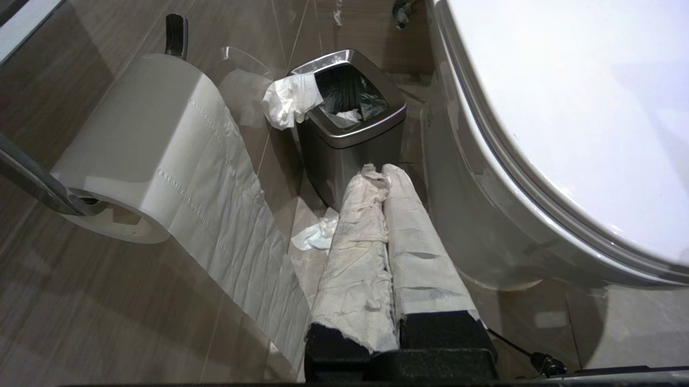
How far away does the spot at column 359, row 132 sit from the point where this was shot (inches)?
Somewhere near 23.8 inches.
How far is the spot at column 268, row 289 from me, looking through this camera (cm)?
Looks like 36.5 centimetres.
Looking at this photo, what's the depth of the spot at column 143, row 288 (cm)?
Depth: 31.3 centimetres.
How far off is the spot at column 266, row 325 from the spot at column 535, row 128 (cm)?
Roughly 36.5 centimetres.
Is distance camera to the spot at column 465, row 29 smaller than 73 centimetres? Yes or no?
yes
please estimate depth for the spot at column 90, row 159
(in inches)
That's 6.7 inches.
